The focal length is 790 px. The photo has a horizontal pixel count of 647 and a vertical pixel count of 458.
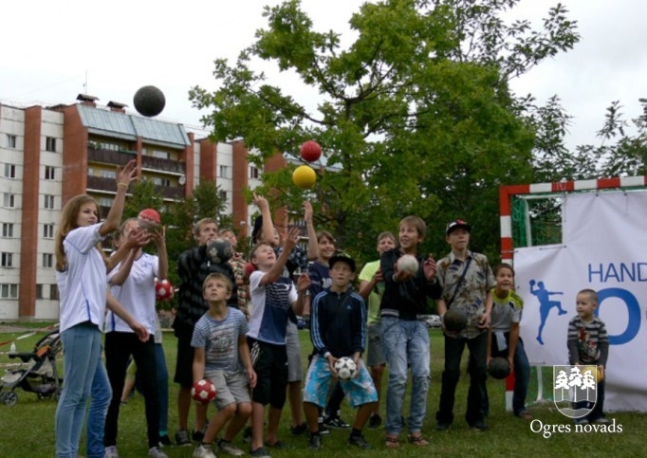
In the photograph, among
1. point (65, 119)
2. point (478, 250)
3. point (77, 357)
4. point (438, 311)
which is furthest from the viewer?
point (65, 119)

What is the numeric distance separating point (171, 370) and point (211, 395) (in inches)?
446

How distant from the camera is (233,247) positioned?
802cm

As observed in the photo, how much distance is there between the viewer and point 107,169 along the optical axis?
229ft

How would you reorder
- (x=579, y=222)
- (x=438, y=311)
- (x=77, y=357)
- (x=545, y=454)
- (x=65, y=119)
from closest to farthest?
(x=77, y=357) < (x=545, y=454) < (x=438, y=311) < (x=579, y=222) < (x=65, y=119)

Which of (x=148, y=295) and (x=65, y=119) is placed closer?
(x=148, y=295)

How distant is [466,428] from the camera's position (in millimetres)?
8297

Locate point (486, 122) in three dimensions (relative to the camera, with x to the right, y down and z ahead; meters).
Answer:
(3.13, -2.04, 15.12)

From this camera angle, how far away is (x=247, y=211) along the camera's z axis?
76.7 m

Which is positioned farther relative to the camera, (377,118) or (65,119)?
(65,119)

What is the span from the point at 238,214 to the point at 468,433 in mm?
69889

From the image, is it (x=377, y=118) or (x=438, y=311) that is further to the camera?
(x=377, y=118)

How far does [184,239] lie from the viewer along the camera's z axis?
5078cm

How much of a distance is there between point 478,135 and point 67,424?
10891 mm

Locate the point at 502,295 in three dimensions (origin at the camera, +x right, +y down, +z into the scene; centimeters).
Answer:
(211, 79, 930)

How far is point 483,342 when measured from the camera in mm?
8250

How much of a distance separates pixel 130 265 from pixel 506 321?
15.3 feet

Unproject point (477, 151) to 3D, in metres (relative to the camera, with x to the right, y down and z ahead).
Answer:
(2.87, -1.45, 14.61)

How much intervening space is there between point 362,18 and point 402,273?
8.79 meters

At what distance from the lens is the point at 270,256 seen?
25.0ft

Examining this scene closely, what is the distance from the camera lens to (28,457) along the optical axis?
6.91 meters

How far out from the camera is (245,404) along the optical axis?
678 cm

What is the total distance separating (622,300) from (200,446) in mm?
5348
